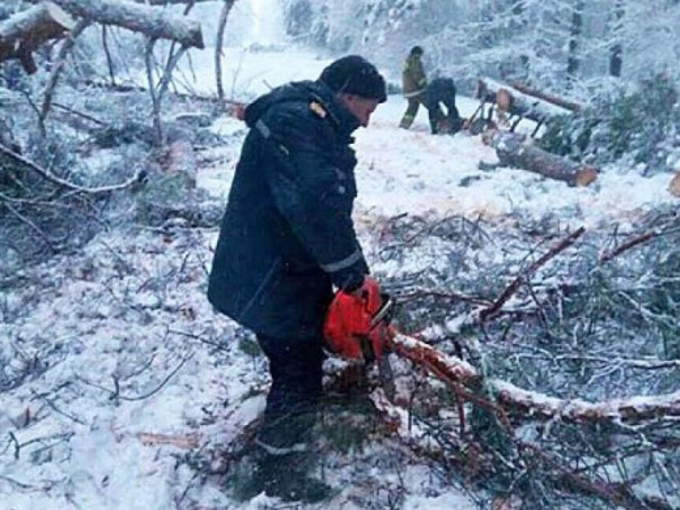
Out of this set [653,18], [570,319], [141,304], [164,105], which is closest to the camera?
[570,319]

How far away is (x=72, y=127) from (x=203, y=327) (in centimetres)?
545

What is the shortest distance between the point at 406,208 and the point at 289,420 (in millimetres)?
3830

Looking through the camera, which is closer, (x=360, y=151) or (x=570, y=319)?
(x=570, y=319)

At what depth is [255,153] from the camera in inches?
111

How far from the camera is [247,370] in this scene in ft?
12.0

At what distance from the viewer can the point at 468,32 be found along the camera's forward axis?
2024 cm

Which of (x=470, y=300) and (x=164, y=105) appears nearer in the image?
(x=470, y=300)

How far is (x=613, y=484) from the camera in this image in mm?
2630

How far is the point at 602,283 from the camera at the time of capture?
3.54 m

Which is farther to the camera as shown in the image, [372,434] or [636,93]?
[636,93]

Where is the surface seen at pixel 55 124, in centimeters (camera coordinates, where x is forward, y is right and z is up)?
(768, -297, 136)

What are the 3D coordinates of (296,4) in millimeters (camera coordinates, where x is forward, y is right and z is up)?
(26644, -1589, 9086)

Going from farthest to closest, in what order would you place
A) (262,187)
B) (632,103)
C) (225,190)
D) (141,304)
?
(632,103), (225,190), (141,304), (262,187)

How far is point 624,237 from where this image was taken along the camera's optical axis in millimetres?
5353

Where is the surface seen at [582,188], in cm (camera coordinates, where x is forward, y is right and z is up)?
(785, 260, 71)

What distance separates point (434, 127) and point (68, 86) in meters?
5.71

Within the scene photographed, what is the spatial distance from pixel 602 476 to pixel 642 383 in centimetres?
60

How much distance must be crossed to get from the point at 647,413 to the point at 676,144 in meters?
11.3

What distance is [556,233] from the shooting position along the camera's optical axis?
18.4 ft

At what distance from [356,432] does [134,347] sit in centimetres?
145

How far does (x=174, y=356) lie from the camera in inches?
147

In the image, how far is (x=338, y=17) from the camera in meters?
23.3
